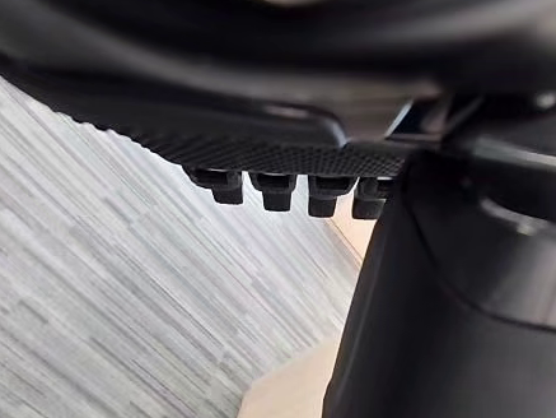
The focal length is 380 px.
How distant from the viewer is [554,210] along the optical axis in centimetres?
4.4

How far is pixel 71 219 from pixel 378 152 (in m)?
1.157

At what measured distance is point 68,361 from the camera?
32.13 inches

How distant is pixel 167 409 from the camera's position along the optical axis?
2.978 feet

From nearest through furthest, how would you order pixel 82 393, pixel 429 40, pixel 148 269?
pixel 429 40 → pixel 82 393 → pixel 148 269

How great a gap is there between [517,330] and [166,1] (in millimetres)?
54

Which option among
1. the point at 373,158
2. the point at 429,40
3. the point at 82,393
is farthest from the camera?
the point at 82,393

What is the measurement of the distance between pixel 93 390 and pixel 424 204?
95.8cm

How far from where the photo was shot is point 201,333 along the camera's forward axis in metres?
1.165

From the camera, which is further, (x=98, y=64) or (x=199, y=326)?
(x=199, y=326)

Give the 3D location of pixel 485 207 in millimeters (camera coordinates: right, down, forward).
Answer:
(25, 0, 44)

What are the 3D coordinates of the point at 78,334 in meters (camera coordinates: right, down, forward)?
(-0.453, 0.286, 0.871)

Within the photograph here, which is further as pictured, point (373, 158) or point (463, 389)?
point (373, 158)

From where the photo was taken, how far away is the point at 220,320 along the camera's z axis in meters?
1.272

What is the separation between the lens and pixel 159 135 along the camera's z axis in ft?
0.222

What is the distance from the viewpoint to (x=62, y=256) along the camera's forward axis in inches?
38.24

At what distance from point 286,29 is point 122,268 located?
1.156 metres

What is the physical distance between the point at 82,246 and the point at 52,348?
297 millimetres

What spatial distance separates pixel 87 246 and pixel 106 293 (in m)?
0.144

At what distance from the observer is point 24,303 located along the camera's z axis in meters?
0.829

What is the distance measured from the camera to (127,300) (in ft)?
3.398

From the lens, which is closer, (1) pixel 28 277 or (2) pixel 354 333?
(2) pixel 354 333

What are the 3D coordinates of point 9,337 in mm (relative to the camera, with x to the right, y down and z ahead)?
(-528, 254, 765)
